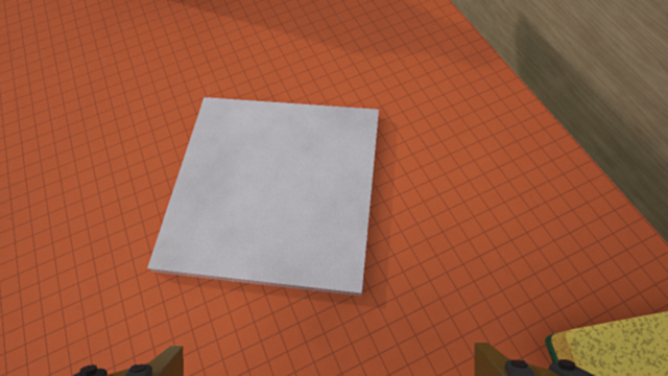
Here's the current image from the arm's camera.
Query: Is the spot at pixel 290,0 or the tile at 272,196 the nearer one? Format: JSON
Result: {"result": "tile at 272,196"}
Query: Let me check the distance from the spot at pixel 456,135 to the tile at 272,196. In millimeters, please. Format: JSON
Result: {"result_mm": 114}
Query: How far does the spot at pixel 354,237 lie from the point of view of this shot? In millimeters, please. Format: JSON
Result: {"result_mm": 205}
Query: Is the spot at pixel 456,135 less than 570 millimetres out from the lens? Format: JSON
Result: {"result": true}
